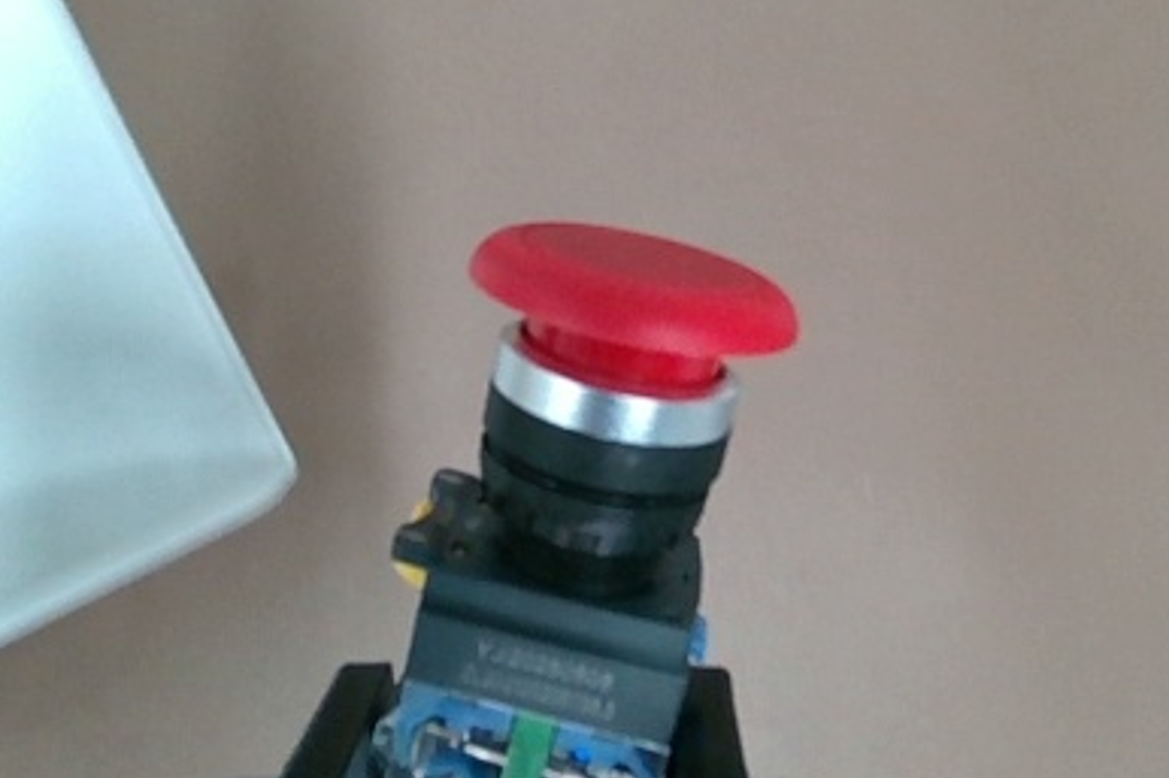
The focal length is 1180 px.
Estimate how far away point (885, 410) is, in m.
0.465
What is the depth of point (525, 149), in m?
0.455
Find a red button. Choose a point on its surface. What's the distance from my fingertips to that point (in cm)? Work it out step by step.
Where the fingertips would meet: pixel (539, 740), depth: about 16.4 cm
Red button: pixel (625, 310), depth: about 12.9 cm
Forward = object depth - fingertip depth = 12.9 - 16.4 = -3.5 cm
Right of the fingertips: about 1.2 cm
Down from the fingertips: about -6.0 cm
Total distance = sqrt(forward^2 + right^2 + down^2) = sqrt((-3.5)^2 + 1.2^2 + (-6.0)^2) = 7.0 cm
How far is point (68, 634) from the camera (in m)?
0.408
